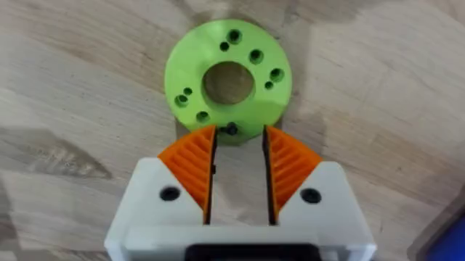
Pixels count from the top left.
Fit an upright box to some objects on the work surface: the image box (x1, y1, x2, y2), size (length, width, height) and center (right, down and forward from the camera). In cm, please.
- green plastic ring: [165, 20, 292, 144], [8.1, 7.7, 3.6], [-0.2, -3.6, 18.7] cm

